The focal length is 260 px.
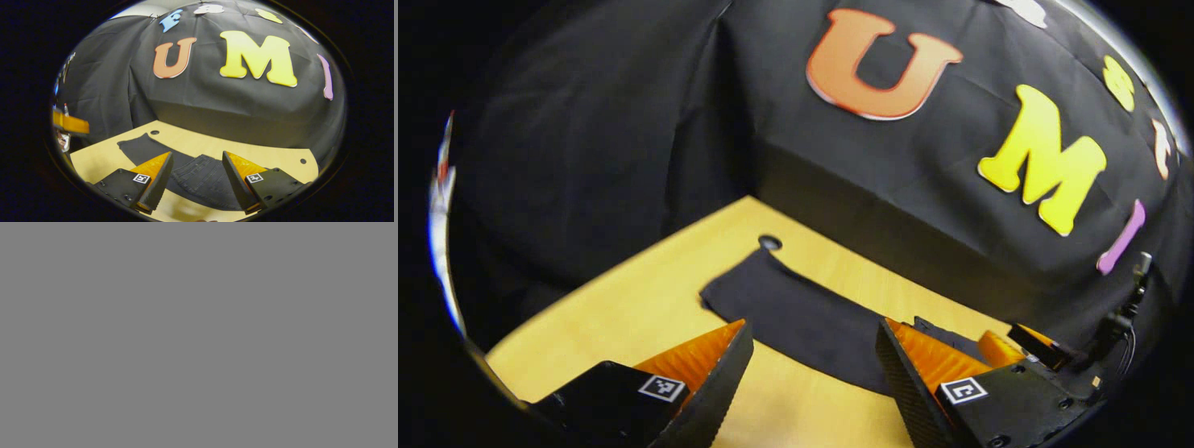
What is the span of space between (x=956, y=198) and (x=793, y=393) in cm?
51.4

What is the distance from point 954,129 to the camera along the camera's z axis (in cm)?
43.4

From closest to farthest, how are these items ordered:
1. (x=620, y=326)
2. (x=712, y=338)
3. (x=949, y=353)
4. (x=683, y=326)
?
(x=949, y=353), (x=712, y=338), (x=620, y=326), (x=683, y=326)

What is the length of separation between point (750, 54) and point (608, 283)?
59.8 cm

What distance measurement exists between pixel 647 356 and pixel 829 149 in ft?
1.72

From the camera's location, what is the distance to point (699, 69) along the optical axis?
51.2 centimetres

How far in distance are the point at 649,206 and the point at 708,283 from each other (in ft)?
1.44

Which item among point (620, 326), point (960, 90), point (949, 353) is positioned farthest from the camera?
point (960, 90)

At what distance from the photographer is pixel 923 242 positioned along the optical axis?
53.8 cm

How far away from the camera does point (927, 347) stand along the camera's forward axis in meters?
0.10

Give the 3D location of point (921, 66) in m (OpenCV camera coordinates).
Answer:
(0.260, -0.392, 0.406)

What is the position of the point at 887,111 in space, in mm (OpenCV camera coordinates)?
(189, -271, 470)

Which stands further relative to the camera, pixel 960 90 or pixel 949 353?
pixel 960 90

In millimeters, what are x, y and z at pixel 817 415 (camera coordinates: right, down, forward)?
(18, 257, 222)

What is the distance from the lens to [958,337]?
440mm

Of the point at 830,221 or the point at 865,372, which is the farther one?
the point at 830,221

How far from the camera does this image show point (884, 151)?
0.50 meters

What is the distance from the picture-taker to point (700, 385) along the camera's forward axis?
77 mm

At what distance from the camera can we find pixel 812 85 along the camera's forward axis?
1.633ft

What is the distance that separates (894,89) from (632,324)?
0.65 m

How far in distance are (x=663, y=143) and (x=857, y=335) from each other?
65.7 cm

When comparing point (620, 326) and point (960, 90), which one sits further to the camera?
point (960, 90)

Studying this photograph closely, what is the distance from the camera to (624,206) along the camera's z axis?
0.60m
